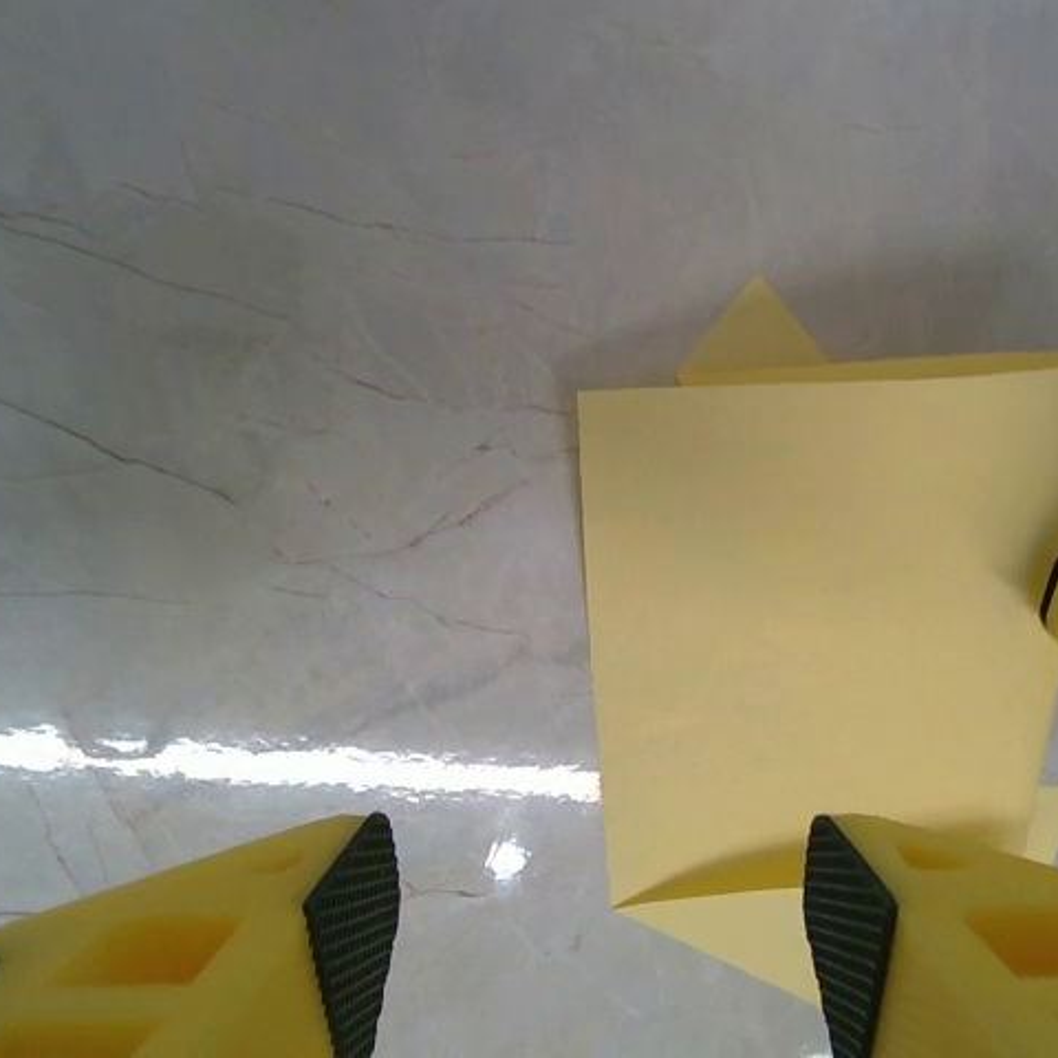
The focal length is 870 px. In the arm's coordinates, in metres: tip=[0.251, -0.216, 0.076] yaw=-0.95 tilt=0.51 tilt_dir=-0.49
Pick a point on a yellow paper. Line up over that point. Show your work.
Yellow paper: at (816, 560)
Going straight down, the gripper lands at: (439, 671)
Error right in the picture ≈ 0.067 m
Error up in the picture ≈ 0.013 m
Picture right, in the arm's axes = (cos(yaw), sin(yaw)) = (cos(-0.95), sin(-0.95)) = (0.582, -0.813)
Picture up, in the arm's axes = (-sin(yaw), cos(yaw)) = (0.813, 0.582)
Move = error right × picture right + error up × picture up = 0.067 × (0.582, -0.813) + 0.013 × (0.813, 0.582) = (0.050, -0.047) m
New position = tip + move = (0.251, -0.216) + (0.050, -0.047) = (0.301, -0.263) m
Distance to move = √(0.050² + (-0.047)²) = 0.069 m
Lined up before the move (within 0.02 m)? 0.069 ≥ 0.02, so no
